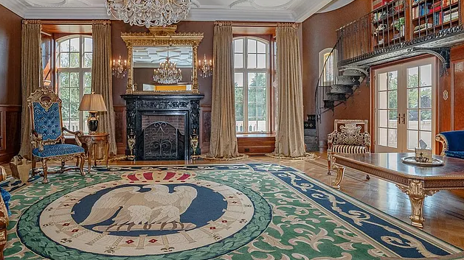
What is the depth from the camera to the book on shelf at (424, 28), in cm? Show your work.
Edge pixels: (413, 30), (432, 24)
Actual span across the line of sight: about 35.1 cm
Apparent span = sqrt((432 - 413)^2 + (30 - 24)^2) = 20 px
Focal length: about 300 px
Distance from the camera = focal length * actual span / apparent span = 300 * 35.1 / 20 = 526.5 cm
